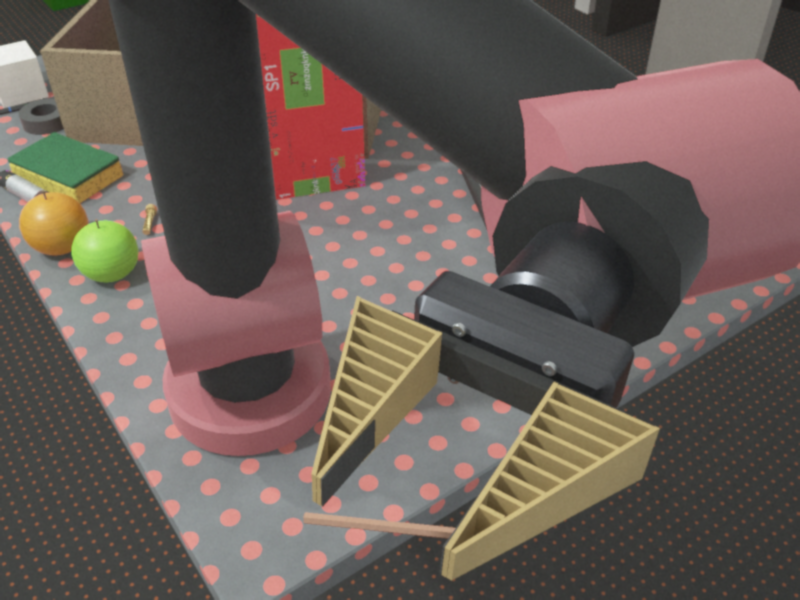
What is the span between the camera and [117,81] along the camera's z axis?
97.3 cm

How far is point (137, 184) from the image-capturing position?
96.4cm

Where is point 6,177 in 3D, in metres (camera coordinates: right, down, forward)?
(-0.447, -0.139, 0.940)

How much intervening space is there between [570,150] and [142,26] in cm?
25.6

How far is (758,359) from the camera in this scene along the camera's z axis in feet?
6.647

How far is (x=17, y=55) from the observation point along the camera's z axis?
108.9cm

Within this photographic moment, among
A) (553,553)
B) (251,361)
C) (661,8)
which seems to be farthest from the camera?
(661,8)

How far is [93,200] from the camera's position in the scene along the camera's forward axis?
940 mm

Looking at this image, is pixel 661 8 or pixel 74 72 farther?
pixel 661 8

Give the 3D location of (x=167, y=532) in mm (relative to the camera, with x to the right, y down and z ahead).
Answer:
(-468, 468, 1665)

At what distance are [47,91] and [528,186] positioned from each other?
999 mm

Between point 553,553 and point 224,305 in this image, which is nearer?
point 224,305

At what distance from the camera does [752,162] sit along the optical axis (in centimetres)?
33.8

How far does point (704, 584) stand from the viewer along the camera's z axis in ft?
5.175

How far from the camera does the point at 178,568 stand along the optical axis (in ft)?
5.266

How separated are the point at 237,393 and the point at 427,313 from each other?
397mm

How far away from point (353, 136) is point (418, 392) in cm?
66.4

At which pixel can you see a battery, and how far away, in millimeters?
(19, 186), 927 millimeters
